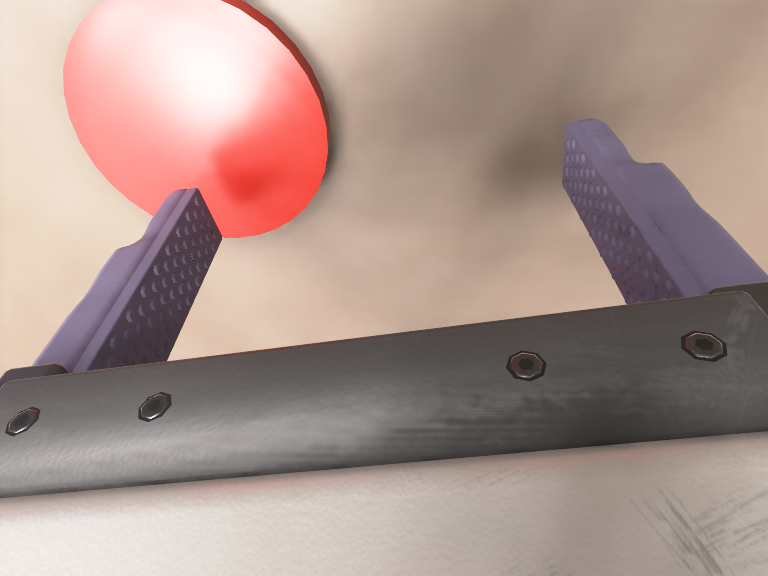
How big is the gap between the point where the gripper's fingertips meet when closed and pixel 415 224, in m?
0.046

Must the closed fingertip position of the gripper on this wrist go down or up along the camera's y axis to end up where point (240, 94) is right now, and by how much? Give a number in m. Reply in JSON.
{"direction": "up", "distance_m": 0.029}

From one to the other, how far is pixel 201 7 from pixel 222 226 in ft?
0.247

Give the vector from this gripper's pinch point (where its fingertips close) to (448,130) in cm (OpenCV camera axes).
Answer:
(2.4, -2.2, 1.6)

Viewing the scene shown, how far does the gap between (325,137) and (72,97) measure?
0.267 ft

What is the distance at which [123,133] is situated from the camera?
0.526 ft

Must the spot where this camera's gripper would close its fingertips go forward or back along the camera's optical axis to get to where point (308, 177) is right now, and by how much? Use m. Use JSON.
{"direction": "forward", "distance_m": 0.020}

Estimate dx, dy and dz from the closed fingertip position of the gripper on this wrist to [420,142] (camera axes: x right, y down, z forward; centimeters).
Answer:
(1.5, -1.9, 2.0)

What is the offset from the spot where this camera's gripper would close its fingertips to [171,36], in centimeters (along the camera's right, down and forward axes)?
(-6.0, -4.1, -1.0)

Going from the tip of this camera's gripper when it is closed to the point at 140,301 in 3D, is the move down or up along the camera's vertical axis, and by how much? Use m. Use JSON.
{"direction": "down", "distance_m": 0.035}

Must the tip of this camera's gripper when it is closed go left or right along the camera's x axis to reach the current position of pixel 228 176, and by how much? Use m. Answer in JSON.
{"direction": "left", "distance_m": 0.053}

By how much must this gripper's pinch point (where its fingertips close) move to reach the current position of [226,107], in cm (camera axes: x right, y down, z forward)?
(-4.9, -2.6, 0.4)

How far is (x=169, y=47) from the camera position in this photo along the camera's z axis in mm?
142

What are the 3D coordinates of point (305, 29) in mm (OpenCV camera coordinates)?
(-24, -79, 146)

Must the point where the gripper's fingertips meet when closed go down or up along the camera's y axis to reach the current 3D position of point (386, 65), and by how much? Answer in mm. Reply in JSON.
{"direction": "up", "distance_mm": 39}

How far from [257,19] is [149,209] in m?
0.083

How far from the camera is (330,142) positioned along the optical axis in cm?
17.0

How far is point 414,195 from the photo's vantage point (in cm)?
18.4

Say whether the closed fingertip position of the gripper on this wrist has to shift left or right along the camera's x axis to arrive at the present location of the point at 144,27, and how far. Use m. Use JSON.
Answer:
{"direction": "left", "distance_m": 0.067}

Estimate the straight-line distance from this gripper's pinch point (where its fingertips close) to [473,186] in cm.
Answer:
4.7
